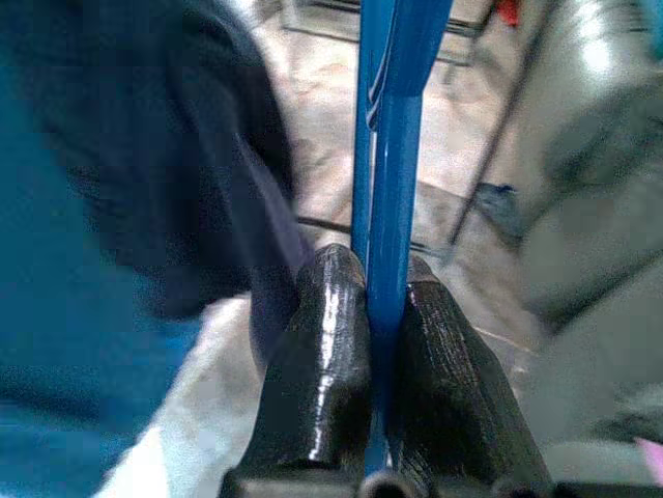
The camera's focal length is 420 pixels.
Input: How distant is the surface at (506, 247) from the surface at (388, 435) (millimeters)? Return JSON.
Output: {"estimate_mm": 942}
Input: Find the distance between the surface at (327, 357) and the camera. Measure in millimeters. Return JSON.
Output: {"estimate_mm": 60}
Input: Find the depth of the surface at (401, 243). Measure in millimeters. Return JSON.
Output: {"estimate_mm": 66}
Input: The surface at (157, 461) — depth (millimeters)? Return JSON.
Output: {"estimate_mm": 712}
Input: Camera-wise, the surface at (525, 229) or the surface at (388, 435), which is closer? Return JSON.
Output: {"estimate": "surface at (388, 435)"}
